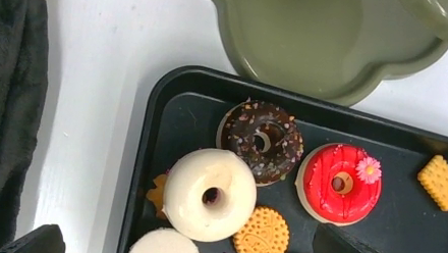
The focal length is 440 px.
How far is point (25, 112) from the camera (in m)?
0.280
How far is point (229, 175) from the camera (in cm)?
31.2
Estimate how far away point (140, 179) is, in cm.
32.6
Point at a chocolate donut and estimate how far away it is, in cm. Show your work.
Position in the image: (260, 133)
Endpoints: (232, 109), (294, 169)
Span in pixels = sqrt((294 - 232)^2 + (169 - 109)^2) = 86 px
True span: about 6.8 cm
Depth = focal length * true span / span in pixels = 440 * 6.8 / 86 = 34.8 cm
